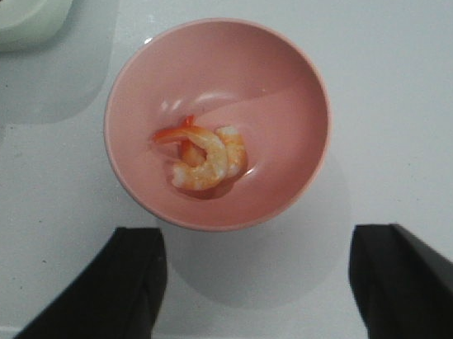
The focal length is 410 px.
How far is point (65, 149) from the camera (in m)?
0.301
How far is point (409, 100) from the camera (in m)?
0.312
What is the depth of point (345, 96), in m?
0.314
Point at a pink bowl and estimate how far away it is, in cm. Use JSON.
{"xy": [227, 71], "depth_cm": 29.3}
